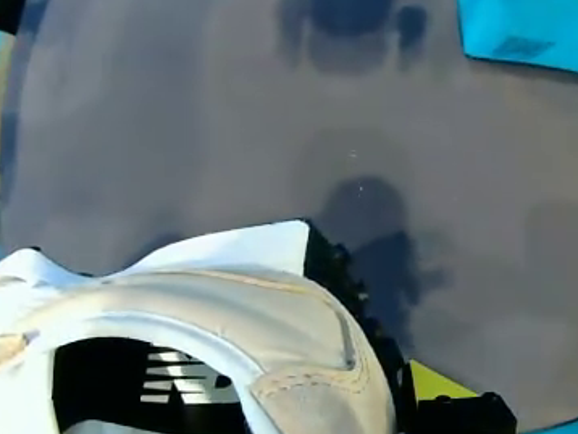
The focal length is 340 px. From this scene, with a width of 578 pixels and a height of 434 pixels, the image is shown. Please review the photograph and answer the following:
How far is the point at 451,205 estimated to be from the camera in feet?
0.852

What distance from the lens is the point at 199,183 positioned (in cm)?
30.5

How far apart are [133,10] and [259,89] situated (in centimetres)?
20.8

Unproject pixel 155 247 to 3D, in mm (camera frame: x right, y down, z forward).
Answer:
(-135, 28, 322)

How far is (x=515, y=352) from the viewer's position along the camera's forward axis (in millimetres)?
257

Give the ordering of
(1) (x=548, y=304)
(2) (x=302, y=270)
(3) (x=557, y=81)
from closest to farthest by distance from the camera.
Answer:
(2) (x=302, y=270), (3) (x=557, y=81), (1) (x=548, y=304)

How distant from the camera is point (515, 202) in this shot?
246 millimetres

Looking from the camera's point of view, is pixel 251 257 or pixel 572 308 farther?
pixel 572 308

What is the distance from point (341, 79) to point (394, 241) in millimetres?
145

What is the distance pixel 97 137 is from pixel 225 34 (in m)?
0.175

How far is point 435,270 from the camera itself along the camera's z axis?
0.879 feet

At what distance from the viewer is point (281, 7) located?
0.902ft

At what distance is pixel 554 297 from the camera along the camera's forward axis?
24.4cm

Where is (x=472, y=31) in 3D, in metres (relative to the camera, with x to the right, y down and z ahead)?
(0.137, -0.157, 0.218)

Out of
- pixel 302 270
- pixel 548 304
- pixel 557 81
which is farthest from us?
pixel 548 304

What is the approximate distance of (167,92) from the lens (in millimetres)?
306

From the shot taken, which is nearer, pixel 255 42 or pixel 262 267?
pixel 262 267

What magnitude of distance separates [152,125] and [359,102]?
0.199m

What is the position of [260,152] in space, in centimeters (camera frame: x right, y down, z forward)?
(-2.6, -5.5, 29.0)

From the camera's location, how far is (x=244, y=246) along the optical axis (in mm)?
129

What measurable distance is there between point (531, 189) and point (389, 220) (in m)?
0.133

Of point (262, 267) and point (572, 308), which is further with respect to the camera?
point (572, 308)

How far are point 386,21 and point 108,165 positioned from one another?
305 mm
